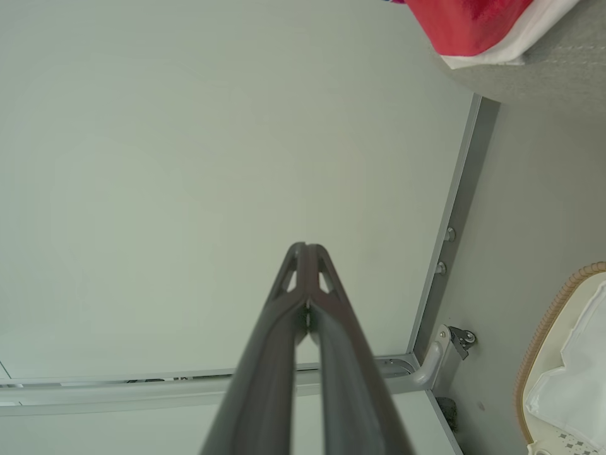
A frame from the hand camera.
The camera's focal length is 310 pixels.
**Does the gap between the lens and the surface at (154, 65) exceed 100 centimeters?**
no

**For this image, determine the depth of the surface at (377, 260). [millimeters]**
793

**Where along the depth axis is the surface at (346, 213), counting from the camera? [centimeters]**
72.1

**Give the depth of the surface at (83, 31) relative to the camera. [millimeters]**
496

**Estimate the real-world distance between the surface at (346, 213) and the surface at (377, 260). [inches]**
6.5

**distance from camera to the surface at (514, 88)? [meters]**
0.245

